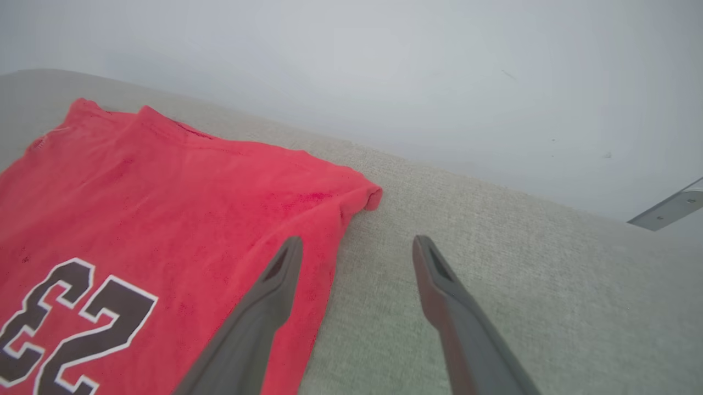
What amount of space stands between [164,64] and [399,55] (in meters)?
0.401

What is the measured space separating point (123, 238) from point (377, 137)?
33.5cm

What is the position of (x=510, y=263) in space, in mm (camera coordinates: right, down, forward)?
(121, 50, 203)

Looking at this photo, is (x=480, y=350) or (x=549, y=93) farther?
(x=549, y=93)

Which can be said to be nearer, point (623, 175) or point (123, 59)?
point (623, 175)

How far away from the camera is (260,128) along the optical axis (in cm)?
28.8

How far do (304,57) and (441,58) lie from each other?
0.173 meters

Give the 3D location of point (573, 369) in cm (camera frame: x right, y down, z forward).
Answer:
(14.2, 11.0, 16.6)

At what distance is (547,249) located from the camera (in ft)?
0.683

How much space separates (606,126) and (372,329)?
34.2cm

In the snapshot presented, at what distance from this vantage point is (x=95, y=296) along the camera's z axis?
0.590 feet

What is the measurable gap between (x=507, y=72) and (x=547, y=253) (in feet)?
0.639

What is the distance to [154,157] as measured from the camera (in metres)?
0.256

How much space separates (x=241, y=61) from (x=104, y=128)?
198mm

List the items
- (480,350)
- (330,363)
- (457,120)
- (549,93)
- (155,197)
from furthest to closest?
(457,120)
(549,93)
(155,197)
(330,363)
(480,350)

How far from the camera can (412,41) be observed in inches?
11.55

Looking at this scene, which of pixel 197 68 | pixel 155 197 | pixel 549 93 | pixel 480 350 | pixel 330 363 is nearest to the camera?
pixel 480 350

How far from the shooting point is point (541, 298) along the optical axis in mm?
189

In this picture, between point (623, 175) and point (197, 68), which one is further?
point (197, 68)

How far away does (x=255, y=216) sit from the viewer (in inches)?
8.32

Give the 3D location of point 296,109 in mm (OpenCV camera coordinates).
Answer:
(-85, -140, 433)

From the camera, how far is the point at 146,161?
0.253 metres

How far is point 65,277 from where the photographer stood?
0.187 m
